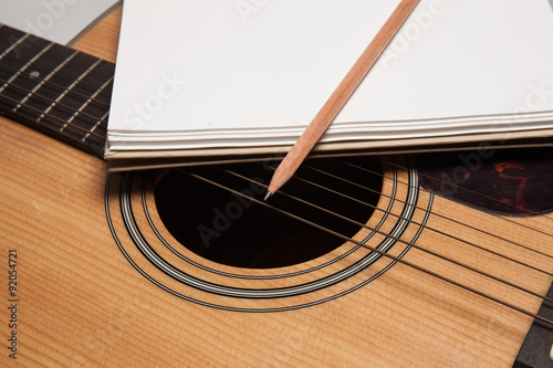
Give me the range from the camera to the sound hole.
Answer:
~42.2 cm.
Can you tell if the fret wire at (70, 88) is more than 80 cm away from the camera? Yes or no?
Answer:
No.
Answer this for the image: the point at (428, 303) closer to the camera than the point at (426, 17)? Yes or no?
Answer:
Yes.
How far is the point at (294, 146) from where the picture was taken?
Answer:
~33.1 cm.
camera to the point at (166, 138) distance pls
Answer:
~33.6 cm.
